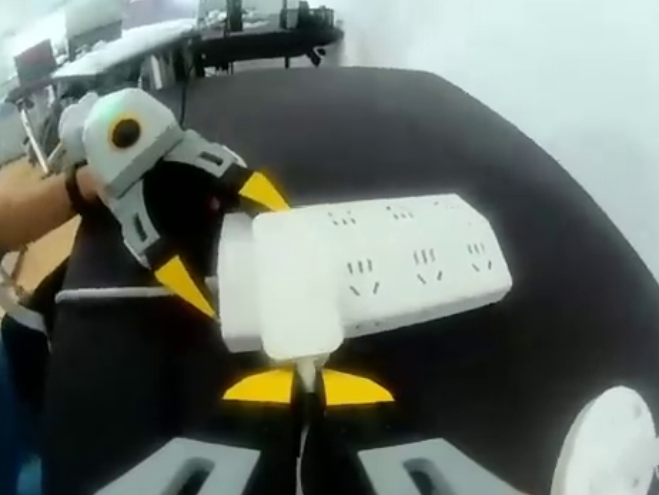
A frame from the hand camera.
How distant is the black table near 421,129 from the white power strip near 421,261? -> The white power strip near 421,261 and the black table near 421,129 are 11.0 inches apart.
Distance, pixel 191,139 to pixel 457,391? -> The Euclidean distance from pixel 191,139 to pixel 457,391 measures 10.3 inches.
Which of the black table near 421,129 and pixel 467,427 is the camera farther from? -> From the camera's viewpoint, the farther of the black table near 421,129 and pixel 467,427 is the black table near 421,129.
